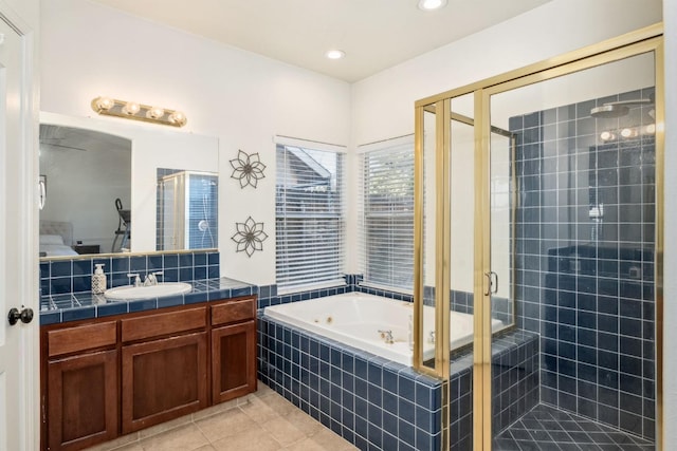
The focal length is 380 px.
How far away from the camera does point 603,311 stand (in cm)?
183

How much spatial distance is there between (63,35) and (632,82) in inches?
127

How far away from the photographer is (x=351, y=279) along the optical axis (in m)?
4.01

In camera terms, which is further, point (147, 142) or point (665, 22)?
point (147, 142)

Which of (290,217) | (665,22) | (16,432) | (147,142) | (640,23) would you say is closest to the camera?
(665,22)

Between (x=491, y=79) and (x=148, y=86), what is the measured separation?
240 cm

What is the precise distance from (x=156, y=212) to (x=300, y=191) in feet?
4.46

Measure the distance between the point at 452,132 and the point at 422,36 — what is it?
53.2 inches

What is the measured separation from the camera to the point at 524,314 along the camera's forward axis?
2.05m

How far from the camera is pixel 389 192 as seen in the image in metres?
3.68

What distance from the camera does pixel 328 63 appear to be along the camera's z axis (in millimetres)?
3555

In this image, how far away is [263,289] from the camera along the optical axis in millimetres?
3443

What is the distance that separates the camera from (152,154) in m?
2.86

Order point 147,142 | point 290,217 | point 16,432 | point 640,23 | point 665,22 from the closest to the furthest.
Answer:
1. point 665,22
2. point 16,432
3. point 640,23
4. point 147,142
5. point 290,217

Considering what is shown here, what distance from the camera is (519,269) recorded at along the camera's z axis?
81.7 inches

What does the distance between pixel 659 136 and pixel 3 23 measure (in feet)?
8.20

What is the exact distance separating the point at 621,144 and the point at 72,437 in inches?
126

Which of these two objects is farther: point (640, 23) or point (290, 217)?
point (290, 217)

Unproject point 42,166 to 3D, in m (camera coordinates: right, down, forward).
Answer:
(-1.88, -0.38, 2.40)

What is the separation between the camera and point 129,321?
2309 mm

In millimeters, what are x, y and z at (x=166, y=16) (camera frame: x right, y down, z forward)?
(-1250, -1523, 2744)

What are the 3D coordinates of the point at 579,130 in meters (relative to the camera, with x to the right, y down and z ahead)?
(1.23, -0.49, 1.93)

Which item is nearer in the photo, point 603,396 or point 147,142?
point 603,396
